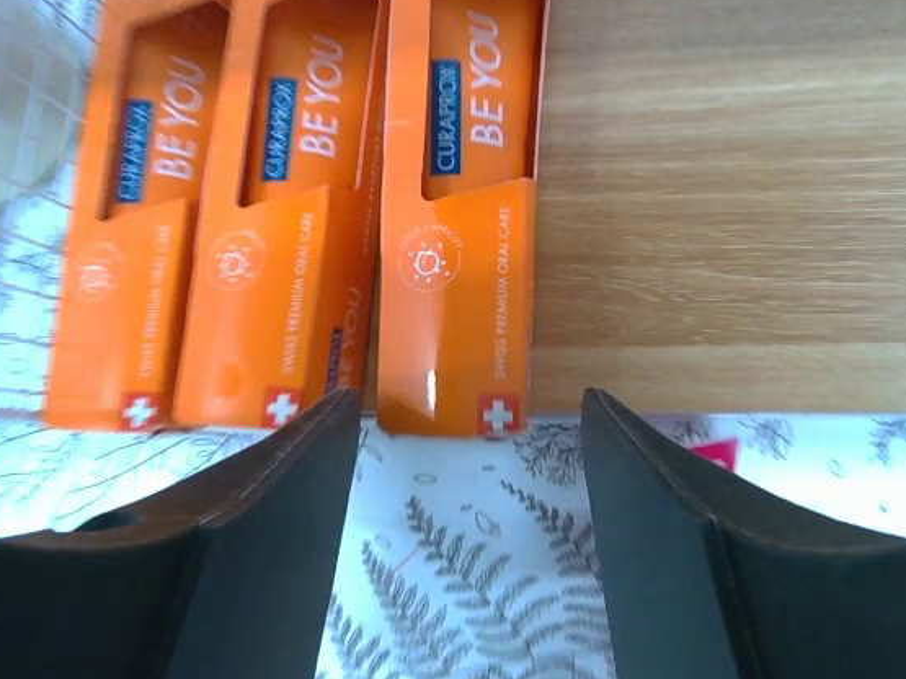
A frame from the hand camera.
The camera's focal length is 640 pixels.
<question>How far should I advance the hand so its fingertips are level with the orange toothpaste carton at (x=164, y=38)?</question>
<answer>10.3 centimeters</answer>
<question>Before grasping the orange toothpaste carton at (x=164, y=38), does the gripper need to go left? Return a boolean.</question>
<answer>True</answer>
